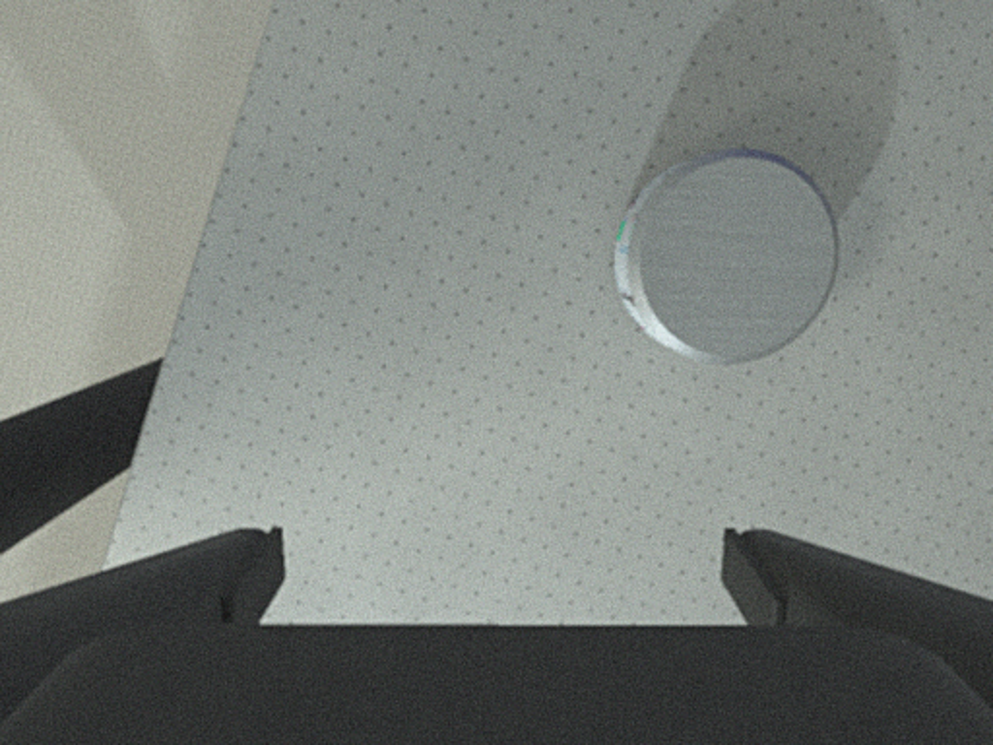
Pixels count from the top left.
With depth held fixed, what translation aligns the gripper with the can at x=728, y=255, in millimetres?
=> 88 mm to the right and 37 mm up.
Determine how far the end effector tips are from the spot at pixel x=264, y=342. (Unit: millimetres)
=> About 227 mm.
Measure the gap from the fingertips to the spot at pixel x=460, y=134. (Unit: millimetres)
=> It's 225 mm.
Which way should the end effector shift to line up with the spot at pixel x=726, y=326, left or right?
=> Right, that's it.
